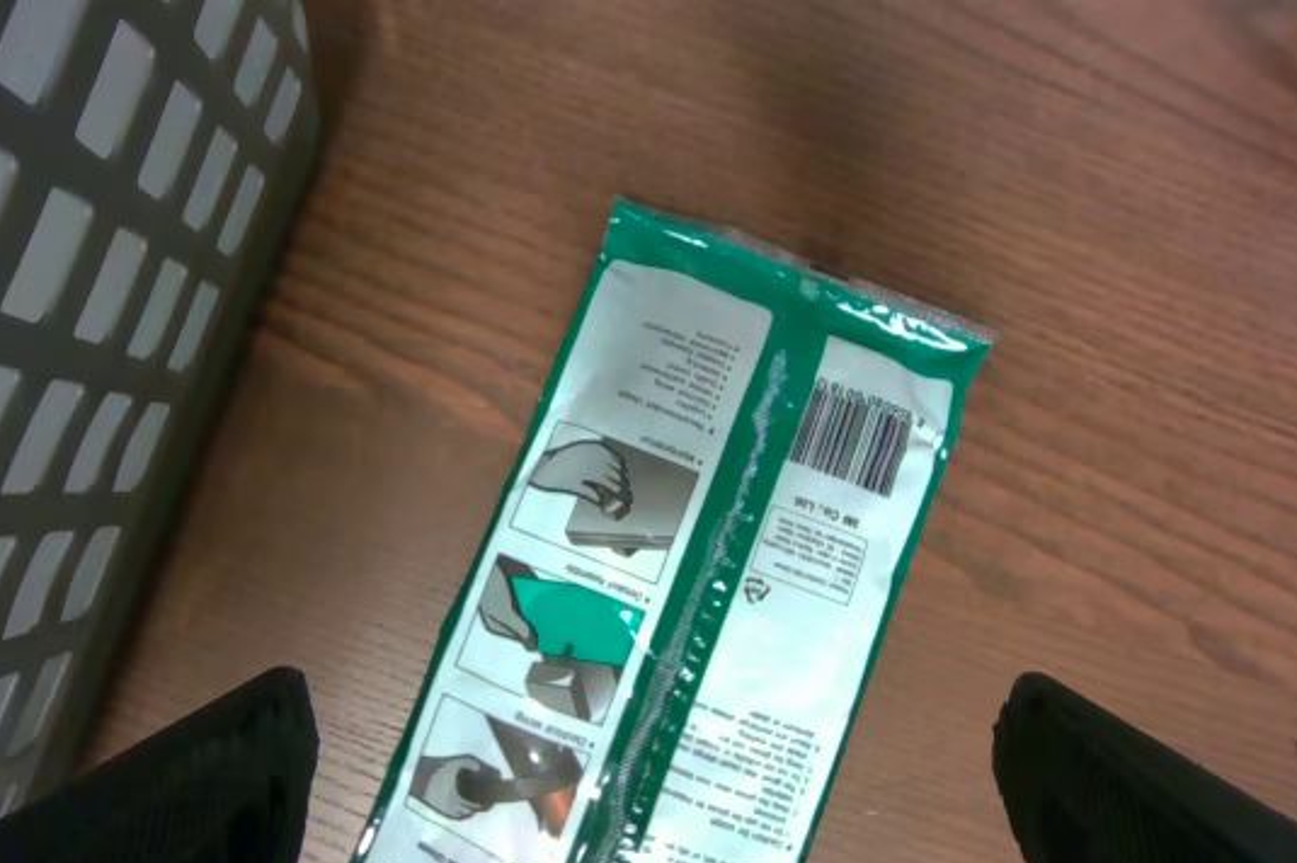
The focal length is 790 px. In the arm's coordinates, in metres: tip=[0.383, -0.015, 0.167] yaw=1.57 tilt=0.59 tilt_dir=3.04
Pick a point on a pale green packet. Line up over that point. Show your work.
Pale green packet: at (663, 633)
Spot straight below the gripper: (621, 609)
Offset right in the picture ~ 0.014 m
Offset up in the picture ~ -0.008 m
Picture right, in the arm's axes = (cos(yaw), sin(yaw)) = (cos(1.57), sin(1.57)) = (0.001, 1.000)
Picture up, in the arm's axes = (-sin(yaw), cos(yaw)) = (-1.000, 0.001)
Move = offset right * picture right + offset up * picture up = 0.014 * (0.001, 1.000) + (-0.008) * (-1.000, 0.001) = (0.008, 0.014) m
Target = tip + move = (0.383, -0.015) + (0.008, 0.014) = (0.391, -0.001) m
Distance to move = sqrt(0.008**2 + 0.014**2) = 0.016 m
Lined up to begin with (within 0.02 m)? 0.016 < 0.02, so yes
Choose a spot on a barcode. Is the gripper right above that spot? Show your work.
Barcode: at (852, 439)
Spot straight below the gripper: (621, 609)
Offset right in the picture ~ 0.076 m
Offset up in the picture ~ 0.056 m
Picture right, in the arm's axes = (cos(yaw), sin(yaw)) = (cos(1.57), sin(1.57)) = (0.001, 1.000)
Picture up, in the arm's axes = (-sin(yaw), cos(yaw)) = (-1.000, 0.001)
Move = offset right * picture right + offset up * picture up = 0.076 * (0.001, 1.000) + 0.056 * (-1.000, 0.001) = (-0.056, 0.076) m
Target = tip + move = (0.383, -0.015) + (-0.056, 0.076) = (0.327, 0.061) m
Distance to move = sqrt((-0.056)**2 + 0.076**2) = 0.094 m
Lined up (within 0.02 m)? 0.094 >= 0.02, so no
